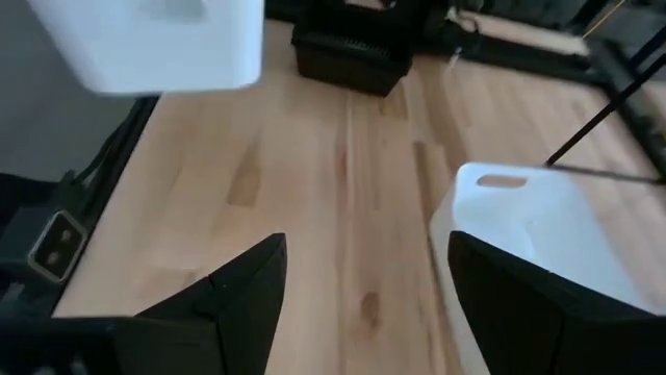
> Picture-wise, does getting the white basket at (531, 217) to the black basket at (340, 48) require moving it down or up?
Up.
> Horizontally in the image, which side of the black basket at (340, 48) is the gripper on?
Right.
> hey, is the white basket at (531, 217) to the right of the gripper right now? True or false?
True.
